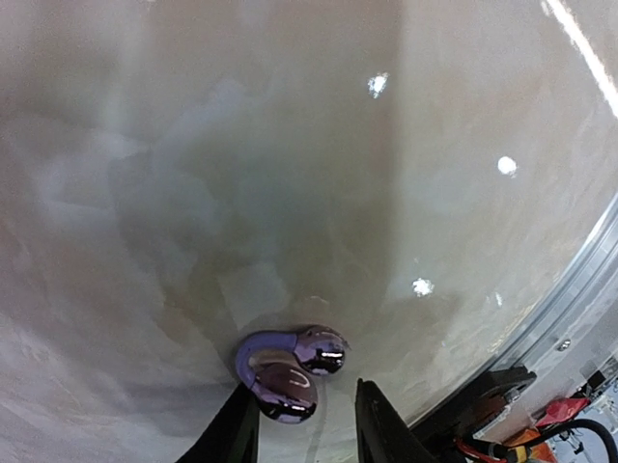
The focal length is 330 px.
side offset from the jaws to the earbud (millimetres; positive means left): 6
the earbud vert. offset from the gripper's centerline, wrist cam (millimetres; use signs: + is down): -19
